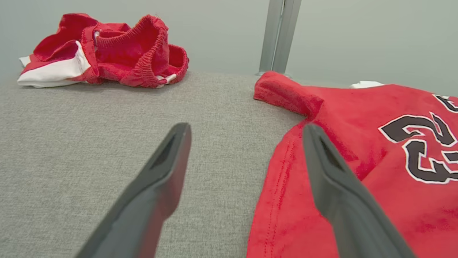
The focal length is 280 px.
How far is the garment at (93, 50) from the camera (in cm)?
35.7
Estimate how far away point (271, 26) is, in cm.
69.5
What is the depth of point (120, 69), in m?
0.34
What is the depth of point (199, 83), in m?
0.39
